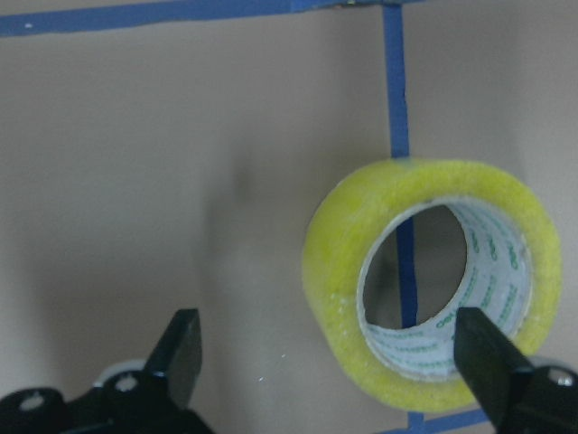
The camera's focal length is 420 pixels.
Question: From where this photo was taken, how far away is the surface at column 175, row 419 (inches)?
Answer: It's about 3.4 in away.

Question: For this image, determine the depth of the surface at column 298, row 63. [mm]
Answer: Roughly 206 mm.

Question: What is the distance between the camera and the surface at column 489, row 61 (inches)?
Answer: Estimated at 8.7 in.

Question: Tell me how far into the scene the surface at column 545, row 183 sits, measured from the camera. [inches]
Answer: That's 9.2 in.

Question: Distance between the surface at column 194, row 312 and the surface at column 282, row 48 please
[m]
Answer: Straight line: 0.135 m.

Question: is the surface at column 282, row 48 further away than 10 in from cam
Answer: No

